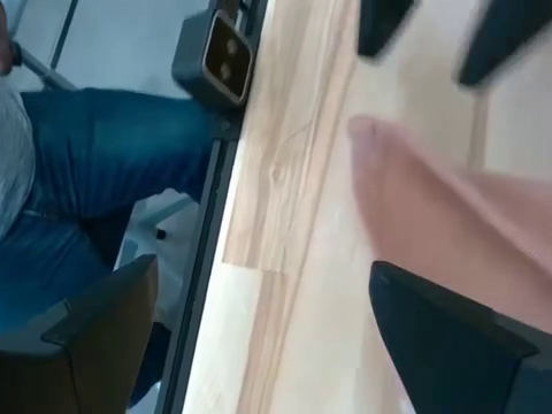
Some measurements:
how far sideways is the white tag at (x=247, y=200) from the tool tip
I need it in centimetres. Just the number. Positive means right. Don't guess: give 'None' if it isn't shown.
None
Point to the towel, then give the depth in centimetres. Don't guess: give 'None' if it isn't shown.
(x=460, y=219), 17.4 centimetres
